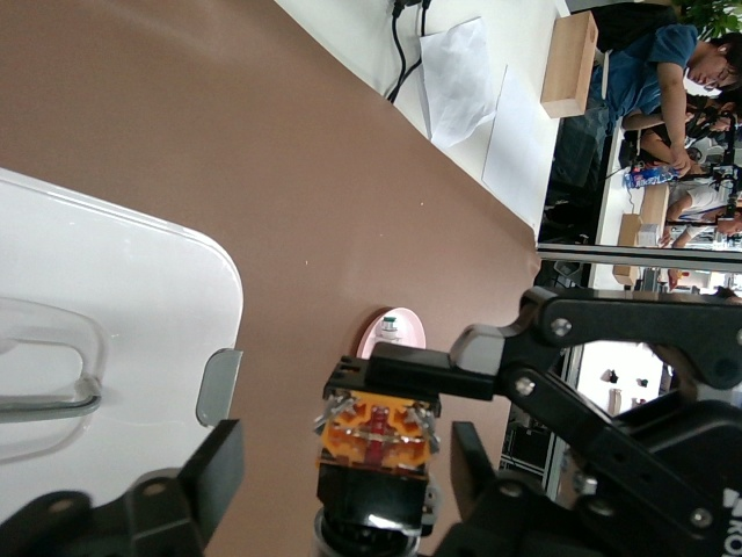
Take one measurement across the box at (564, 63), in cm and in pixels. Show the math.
Actual size ~ 12.4 cm
Endpoints: (547, 60), (592, 68)
Size in pixels = sqrt((592 - 547)**2 + (68 - 60)**2) = 46 px
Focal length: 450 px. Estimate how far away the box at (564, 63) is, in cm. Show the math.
Distance = focal length * actual size / size in pixels = 450 * 12.4 / 46 = 121.3 cm
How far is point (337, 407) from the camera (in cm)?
14.8
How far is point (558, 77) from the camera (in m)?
1.215
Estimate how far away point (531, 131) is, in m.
1.187
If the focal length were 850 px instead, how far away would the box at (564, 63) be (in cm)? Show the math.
Distance = focal length * actual size / size in pixels = 850 * 12.4 / 46 = 229.1 cm
